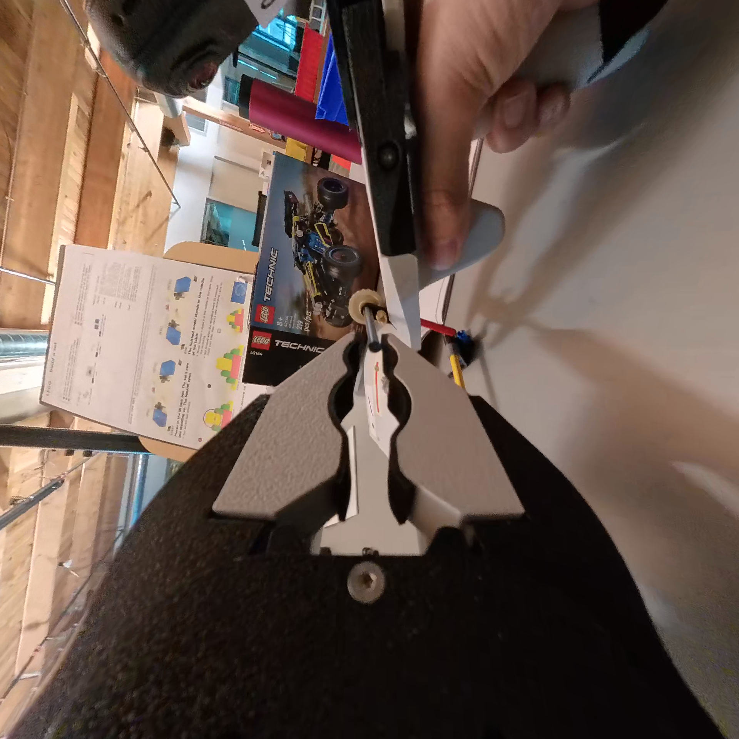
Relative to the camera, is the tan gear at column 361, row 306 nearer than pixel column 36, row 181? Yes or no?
yes
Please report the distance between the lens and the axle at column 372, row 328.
about 0.5 ft
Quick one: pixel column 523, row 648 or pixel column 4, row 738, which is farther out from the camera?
pixel column 4, row 738
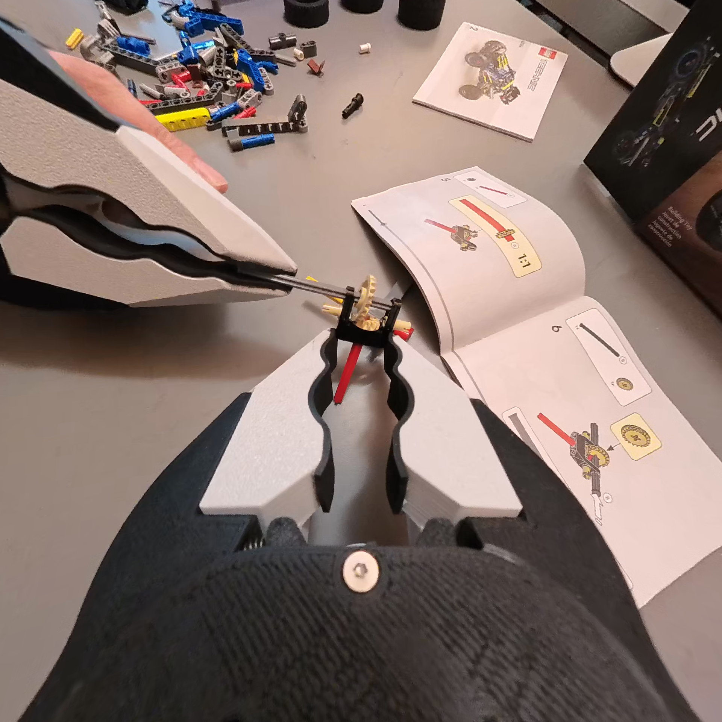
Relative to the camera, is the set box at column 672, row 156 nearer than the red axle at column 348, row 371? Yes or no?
no
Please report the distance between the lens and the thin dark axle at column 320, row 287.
about 0.4 ft
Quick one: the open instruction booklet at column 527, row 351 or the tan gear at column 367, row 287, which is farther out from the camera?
the open instruction booklet
